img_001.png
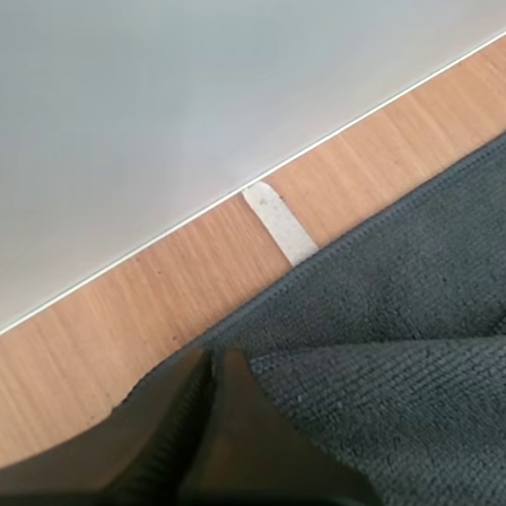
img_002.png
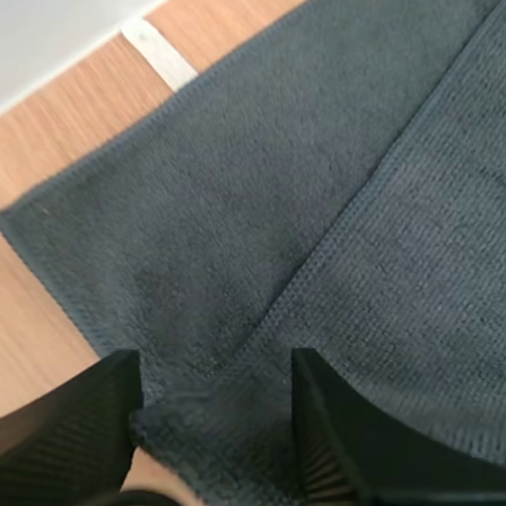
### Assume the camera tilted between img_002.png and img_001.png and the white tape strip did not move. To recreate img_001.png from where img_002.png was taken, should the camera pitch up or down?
up

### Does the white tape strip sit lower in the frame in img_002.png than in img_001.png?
no

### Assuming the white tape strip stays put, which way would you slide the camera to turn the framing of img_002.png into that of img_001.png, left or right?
left

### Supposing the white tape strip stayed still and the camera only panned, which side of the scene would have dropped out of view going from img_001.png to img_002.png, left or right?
left

